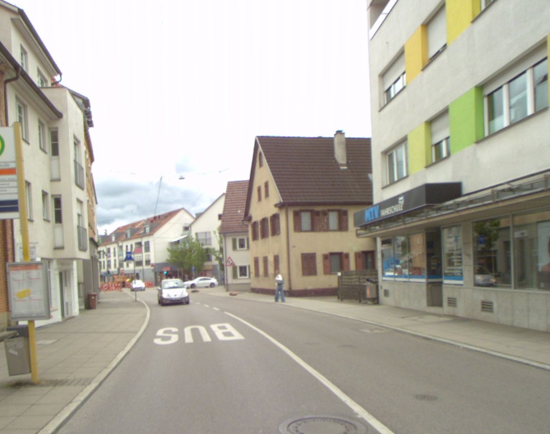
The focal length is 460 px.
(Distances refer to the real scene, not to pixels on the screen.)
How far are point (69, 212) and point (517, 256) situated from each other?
607 inches

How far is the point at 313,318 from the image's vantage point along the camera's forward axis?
1564cm

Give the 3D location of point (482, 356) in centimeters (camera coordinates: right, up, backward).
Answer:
(362, -252, -840)

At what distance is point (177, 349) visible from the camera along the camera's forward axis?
34.0 feet

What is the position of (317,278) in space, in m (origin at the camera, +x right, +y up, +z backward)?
(2.51, -3.97, -29.06)

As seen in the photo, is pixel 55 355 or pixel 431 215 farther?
pixel 431 215

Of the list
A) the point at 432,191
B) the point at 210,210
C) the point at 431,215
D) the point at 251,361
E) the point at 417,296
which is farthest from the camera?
the point at 210,210

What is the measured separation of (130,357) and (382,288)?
40.7 ft

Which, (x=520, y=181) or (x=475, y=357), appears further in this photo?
(x=520, y=181)

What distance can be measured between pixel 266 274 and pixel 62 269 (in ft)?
54.4

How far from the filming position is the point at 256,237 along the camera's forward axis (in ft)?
115

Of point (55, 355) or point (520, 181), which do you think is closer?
point (55, 355)

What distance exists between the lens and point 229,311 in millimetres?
19789

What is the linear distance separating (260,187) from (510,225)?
2244 centimetres

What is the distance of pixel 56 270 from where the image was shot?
57.4ft

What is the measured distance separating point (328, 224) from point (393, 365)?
22.1m

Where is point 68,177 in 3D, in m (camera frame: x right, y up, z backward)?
(-8.50, 1.60, -18.03)

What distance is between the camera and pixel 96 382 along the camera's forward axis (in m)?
6.87

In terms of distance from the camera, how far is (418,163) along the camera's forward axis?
15.8 m

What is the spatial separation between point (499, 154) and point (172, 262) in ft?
216

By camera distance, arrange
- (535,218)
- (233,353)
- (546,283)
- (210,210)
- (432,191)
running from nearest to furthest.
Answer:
(233,353) < (546,283) < (535,218) < (432,191) < (210,210)

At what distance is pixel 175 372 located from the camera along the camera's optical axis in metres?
7.76

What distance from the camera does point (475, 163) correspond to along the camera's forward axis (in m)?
12.6
